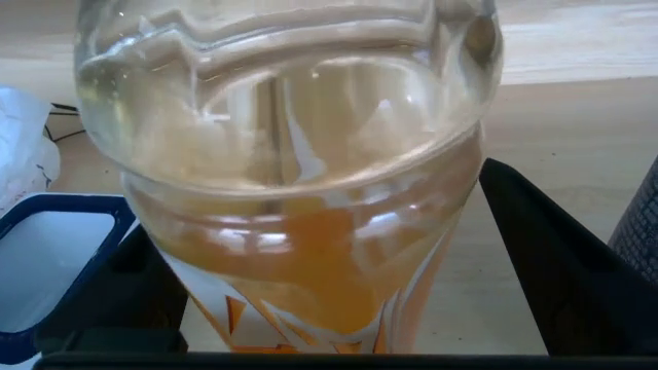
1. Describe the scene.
A clear container with yellowish liquid and an orange and white label fills the middle of the view, between dark gripper fingers. Behind it is a pale wooden surface. A white tray with a dark blue rim and some crumpled white plastic are on the left, and a dark textured object is at the right edge.
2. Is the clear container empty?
No, it has a yellowish liquid in it.
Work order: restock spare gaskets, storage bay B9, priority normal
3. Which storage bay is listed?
The storage bay listed is B9.
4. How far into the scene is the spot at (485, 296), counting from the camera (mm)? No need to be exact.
Approximately 202mm
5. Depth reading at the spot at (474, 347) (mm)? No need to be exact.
Approximately 179mm
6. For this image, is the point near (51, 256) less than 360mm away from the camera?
Yep
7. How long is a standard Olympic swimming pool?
50 metres
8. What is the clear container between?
It is between the two dark fingers of the gripper.
